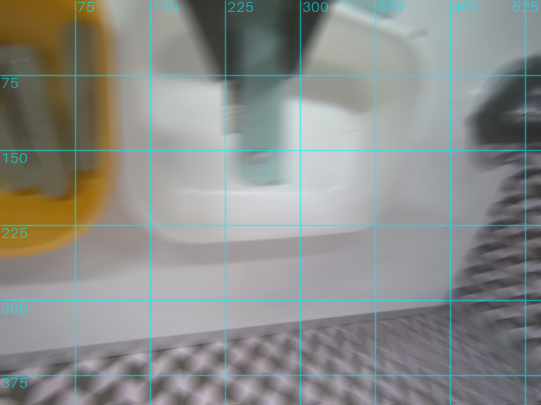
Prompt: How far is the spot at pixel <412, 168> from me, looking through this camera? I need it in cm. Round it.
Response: 30

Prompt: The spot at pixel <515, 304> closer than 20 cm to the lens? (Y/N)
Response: N

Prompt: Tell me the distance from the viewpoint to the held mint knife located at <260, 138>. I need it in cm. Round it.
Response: 9

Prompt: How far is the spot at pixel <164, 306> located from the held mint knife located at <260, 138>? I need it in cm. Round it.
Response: 25

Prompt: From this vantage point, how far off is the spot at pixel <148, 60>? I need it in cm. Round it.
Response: 18

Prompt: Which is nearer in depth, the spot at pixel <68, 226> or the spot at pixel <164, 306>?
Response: spot at pixel <68, 226>

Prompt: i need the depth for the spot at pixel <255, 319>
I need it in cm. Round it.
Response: 32

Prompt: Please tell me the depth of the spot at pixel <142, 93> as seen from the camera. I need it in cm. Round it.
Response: 18

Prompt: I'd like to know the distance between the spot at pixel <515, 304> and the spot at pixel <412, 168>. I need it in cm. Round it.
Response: 37

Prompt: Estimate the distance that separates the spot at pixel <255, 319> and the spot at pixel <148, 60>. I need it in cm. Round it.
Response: 30

